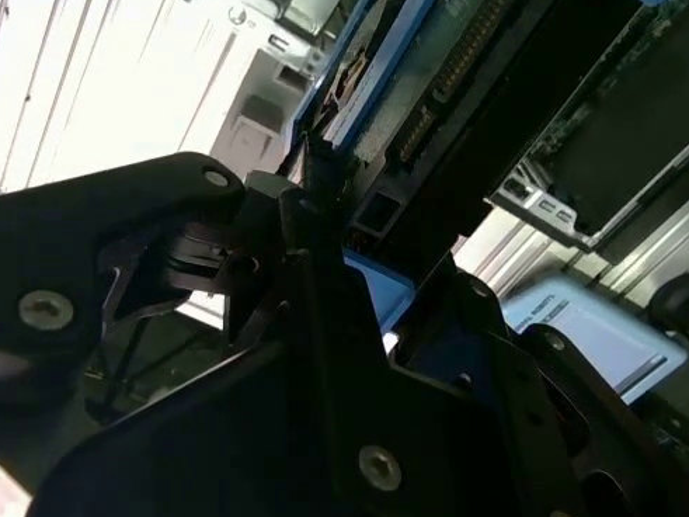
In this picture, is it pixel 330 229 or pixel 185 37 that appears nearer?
pixel 330 229

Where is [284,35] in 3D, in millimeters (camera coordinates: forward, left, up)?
(306, 34, 125)

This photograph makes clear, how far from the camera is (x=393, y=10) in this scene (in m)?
0.153

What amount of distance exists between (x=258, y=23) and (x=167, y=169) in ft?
0.758

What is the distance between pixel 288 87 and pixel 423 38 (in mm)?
348

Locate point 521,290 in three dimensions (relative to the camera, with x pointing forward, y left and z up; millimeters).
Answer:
(607, -190, -33)

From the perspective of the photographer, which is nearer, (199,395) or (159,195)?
(199,395)

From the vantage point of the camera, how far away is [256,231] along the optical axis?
0.367 ft

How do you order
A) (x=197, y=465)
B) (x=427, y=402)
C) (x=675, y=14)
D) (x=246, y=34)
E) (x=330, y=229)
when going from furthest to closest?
1. (x=675, y=14)
2. (x=246, y=34)
3. (x=330, y=229)
4. (x=427, y=402)
5. (x=197, y=465)

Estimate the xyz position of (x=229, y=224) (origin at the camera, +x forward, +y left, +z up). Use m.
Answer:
(0.109, 0.023, 0.007)

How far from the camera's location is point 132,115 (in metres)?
0.512

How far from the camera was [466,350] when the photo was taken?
0.348ft

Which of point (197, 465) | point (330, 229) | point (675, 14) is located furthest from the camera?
point (675, 14)

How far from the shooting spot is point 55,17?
0.460 m

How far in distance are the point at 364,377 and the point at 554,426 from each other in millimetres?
34

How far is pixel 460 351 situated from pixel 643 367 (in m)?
0.649

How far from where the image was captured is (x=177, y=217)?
96mm

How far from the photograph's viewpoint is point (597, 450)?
10.3 centimetres

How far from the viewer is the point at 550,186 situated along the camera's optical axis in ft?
1.317

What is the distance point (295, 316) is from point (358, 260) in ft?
0.111

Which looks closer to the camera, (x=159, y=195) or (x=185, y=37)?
(x=159, y=195)

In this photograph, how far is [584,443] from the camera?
10.5 cm
